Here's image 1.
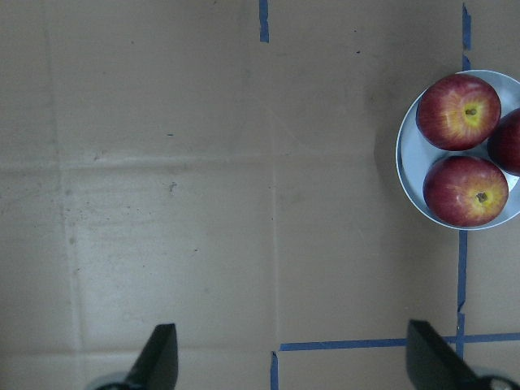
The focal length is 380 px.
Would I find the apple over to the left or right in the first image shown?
right
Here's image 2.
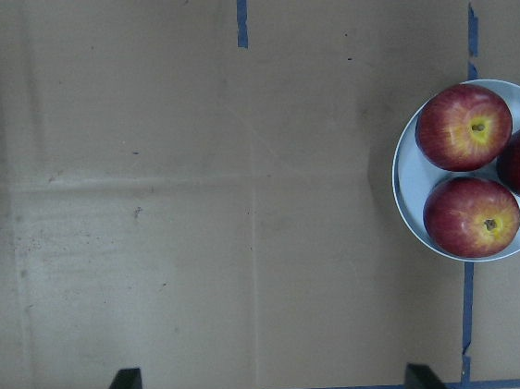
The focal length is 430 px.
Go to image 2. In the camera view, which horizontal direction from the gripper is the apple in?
right
